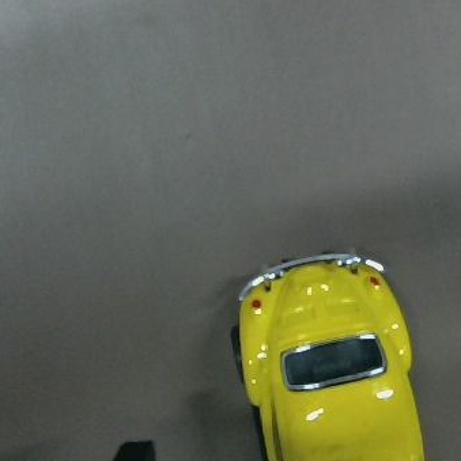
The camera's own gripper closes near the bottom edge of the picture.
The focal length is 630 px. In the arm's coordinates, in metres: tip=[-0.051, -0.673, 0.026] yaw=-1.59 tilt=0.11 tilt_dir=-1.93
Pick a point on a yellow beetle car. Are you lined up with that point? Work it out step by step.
Yellow beetle car: at (321, 342)
Going straight down, the gripper lands at: (342, 457)
Offset right in the picture ≈ -0.005 m
Offset up in the picture ≈ 0.031 m
Picture right, in the arm's axes = (cos(yaw), sin(yaw)) = (cos(-1.59), sin(-1.59)) = (-0.019, -1.000)
Picture up, in the arm's axes = (-sin(yaw), cos(yaw)) = (1.000, -0.019)
Move = offset right × picture right + offset up × picture up = -0.005 × (-0.019, -1.000) + 0.031 × (1.000, -0.019) = (0.031, 0.004) m
Target = tip + move = (-0.051, -0.673) + (0.031, 0.004) = (-0.020, -0.669) m
Length of the move = √(0.031² + 0.004²) = 0.031 m
Lined up (within 0.02 m)? 0.031 ≥ 0.02, so no
